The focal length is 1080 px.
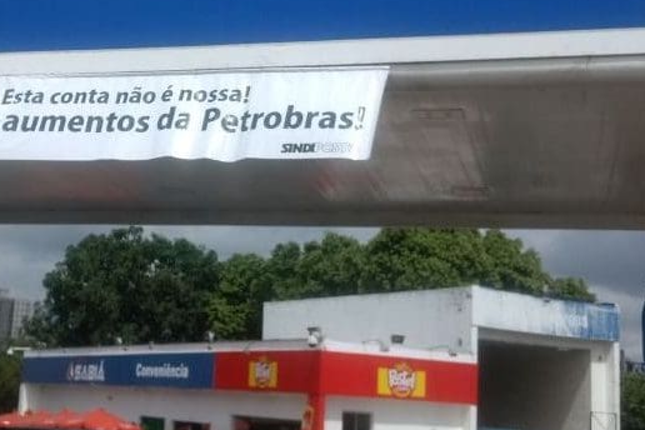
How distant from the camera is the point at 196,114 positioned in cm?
1026

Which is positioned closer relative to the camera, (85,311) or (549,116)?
(549,116)

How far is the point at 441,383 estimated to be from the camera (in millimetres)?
29721

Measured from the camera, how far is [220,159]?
10022 mm

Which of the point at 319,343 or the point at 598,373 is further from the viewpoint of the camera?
the point at 598,373

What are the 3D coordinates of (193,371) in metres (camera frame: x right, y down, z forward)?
(-3.86, 4.68, 32.08)

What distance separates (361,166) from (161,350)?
22.4 metres

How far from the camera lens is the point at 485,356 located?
3825cm

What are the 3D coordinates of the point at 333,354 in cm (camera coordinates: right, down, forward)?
(27, 358, 2755)

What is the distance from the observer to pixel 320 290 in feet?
164

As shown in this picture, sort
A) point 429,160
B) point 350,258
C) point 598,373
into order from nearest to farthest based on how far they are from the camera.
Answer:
point 429,160
point 598,373
point 350,258

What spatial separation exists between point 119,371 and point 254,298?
18497 mm

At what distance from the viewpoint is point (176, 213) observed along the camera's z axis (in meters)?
16.1

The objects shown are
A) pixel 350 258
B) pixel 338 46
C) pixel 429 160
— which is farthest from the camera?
pixel 350 258

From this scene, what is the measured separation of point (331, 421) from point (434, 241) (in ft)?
65.0

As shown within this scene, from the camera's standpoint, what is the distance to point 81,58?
10.9m

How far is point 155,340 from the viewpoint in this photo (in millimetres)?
52391

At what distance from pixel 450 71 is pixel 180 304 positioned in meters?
44.5

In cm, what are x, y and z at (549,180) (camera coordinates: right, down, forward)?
(286, -43, 1352)

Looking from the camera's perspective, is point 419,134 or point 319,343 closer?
point 419,134

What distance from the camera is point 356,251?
160ft

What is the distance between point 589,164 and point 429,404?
1798 cm

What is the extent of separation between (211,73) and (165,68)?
1.71 ft
